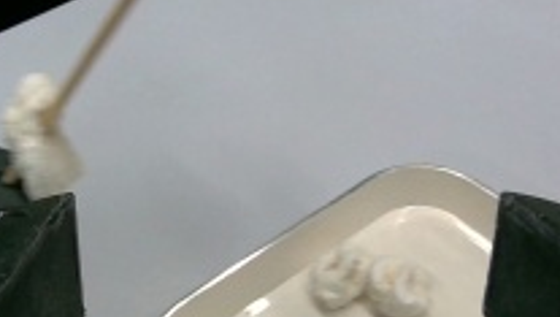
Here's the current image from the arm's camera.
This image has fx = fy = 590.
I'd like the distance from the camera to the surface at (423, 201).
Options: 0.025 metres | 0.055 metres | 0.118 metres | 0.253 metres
0.253 metres
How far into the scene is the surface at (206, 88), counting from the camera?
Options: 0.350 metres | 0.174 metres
0.350 metres
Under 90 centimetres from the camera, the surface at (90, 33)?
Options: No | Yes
Yes
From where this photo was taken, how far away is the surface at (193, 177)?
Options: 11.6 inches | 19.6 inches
11.6 inches
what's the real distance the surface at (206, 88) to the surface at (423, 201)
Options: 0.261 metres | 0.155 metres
0.155 metres
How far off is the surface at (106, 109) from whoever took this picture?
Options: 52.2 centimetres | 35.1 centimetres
35.1 centimetres
